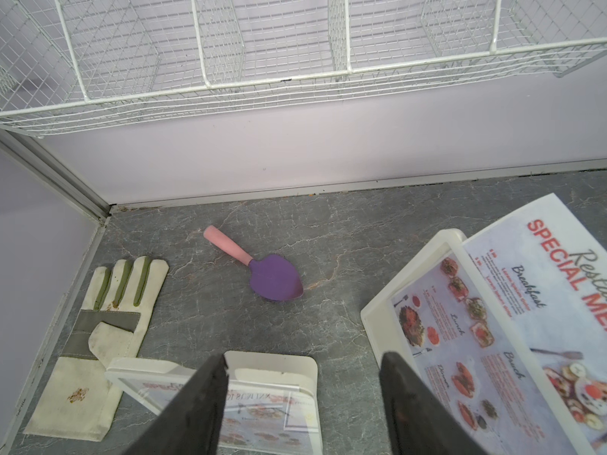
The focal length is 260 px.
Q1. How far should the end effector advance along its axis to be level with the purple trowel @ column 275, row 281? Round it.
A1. 11 in.

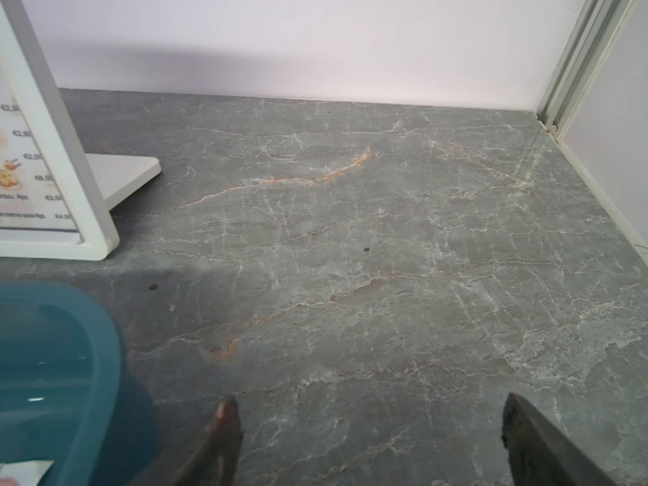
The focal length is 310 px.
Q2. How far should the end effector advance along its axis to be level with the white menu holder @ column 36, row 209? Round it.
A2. 4 in.

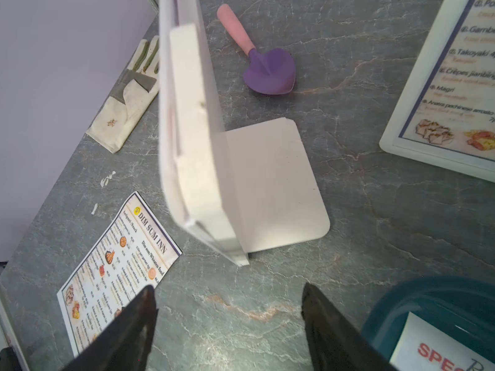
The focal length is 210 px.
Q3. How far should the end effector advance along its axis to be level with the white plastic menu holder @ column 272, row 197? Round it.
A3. 6 in.

